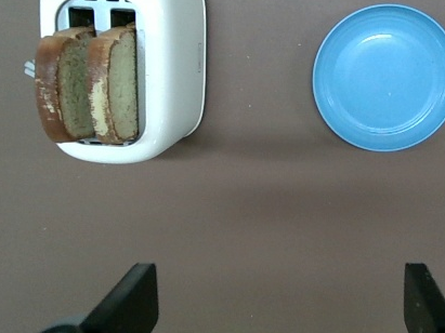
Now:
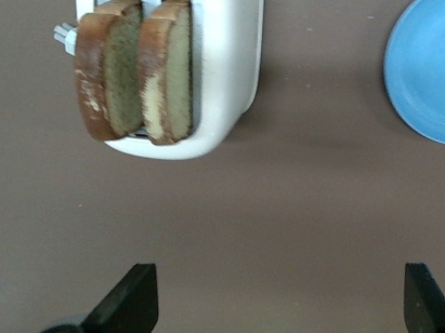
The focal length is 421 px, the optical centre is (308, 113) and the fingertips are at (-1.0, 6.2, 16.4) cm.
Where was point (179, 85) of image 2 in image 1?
[125, 95]
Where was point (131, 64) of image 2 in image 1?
[83, 78]
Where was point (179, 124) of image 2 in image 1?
[125, 127]
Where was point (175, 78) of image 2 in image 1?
[121, 88]
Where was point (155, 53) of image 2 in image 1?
[100, 63]
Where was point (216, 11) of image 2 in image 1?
[154, 35]
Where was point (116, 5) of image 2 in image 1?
[72, 31]
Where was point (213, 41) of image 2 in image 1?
[154, 59]
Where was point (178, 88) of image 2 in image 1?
[123, 96]
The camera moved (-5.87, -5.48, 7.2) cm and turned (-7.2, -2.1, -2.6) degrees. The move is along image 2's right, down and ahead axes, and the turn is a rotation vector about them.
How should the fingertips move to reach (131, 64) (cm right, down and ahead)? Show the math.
Match in image 1: (83, 78)
Lens distortion: small
Without the rotation = (83, 78) rotated by (7.2, 2.1, 2.6) degrees = (101, 15)
Parallax in y = 15 - 64 = -49 px
Pixels from centre = 15 - 113 = -98 px
Depth = (focal length × move down - pixels from centre × move ahead) / parallax = (421 × (-5.48) - (-98) × 7.2) / (-49) = (-2307.08 - (-705.6)) / (-49) = -1601.48 / (-49) = 32.7 cm
Right of the camera ≈ -13.9 cm
Down from the camera ≈ -3.9 cm
From the fingertips = (right, down, depth) - fingertips = (-13.9, -3.9, 32.7) - (-1.0, 6.2, 16.4) = (-12.9, -10.1, 16.3) cm
Between the fingers? no
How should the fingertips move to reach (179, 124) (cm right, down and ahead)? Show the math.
Match in image 1: (125, 127)
Lens distortion: small
Without the rotation = (125, 127) rotated by (7.2, 2.1, 2.6) degrees = (143, 66)
Parallax in y = 66 - 124 = -58 px
Pixels from centre = 66 - 113 = -47 px
Depth = (focal length × move down - pixels from centre × move ahead) / parallax = (421 × (-5.48) - (-47) × 7.2) / (-58) = (-2307.08 - (-338.4)) / (-58) = -1968.68 / (-58) = 33.9 cm
Right of the camera = (x - centre x) × depth / focal length = (179 - 308) × 33.9 / 421 = -10.4 cm
Down from the camera = (y - centre y) × depth / focal length = (124 - 113) × 33.9 / 421 = 0.9 cm
From the fingertips = (right, down, depth) - fingertips = (-10.4, 0.9, 33.9) - (-1.0, 6.2, 16.4) = (-9.4, -5.3, 17.5) cm
Between the fingers? no
